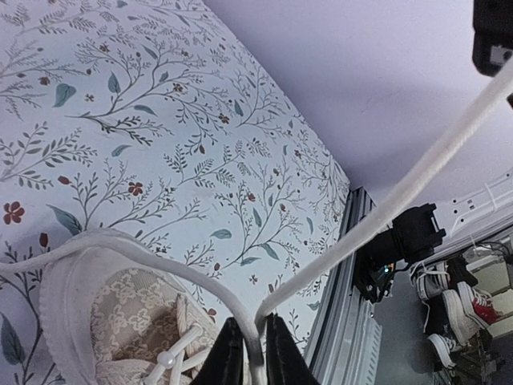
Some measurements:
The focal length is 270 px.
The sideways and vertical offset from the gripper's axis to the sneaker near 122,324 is 7.4 centimetres to the left and 3.6 centimetres down.
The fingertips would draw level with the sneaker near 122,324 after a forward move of 2.0 centimetres.
